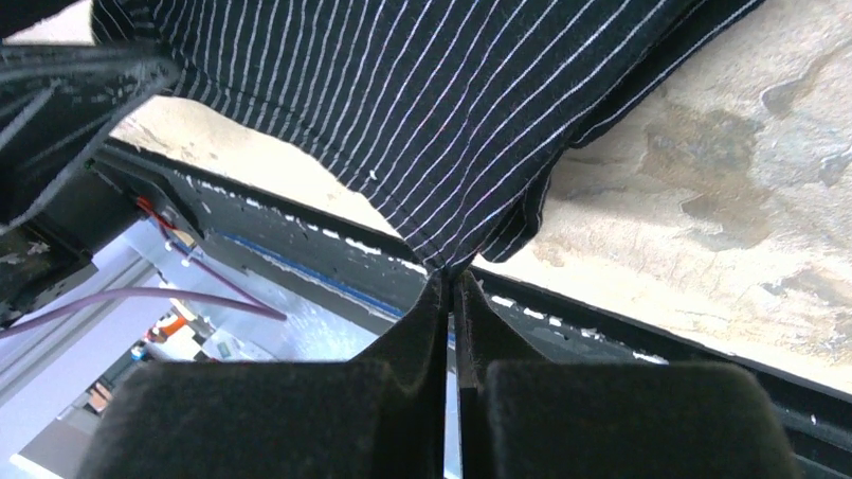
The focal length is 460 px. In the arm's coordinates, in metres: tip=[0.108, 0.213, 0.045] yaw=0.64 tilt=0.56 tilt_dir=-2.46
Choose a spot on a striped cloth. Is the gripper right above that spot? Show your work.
Striped cloth: at (431, 75)
Spot straight below the gripper: (475, 247)
Error right in the picture ≈ -0.026 m
Error up in the picture ≈ 0.049 m
Picture right, in the arm's axes = (cos(yaw), sin(yaw)) = (cos(0.64), sin(0.64)) = (0.802, 0.597)
Picture up, in the arm's axes = (-sin(yaw), cos(yaw)) = (-0.597, 0.802)
Move = error right · picture right + error up · picture up = -0.026 · (0.802, 0.597) + 0.049 · (-0.597, 0.802) = (-0.050, 0.024) m
Target = tip + move = (0.108, 0.213) + (-0.050, 0.024) = (0.058, 0.237) m
Length of the move = √((-0.050)² + 0.024²) = 0.055 m
Lined up (within 0.02 m)? 0.055 ≥ 0.02, so no
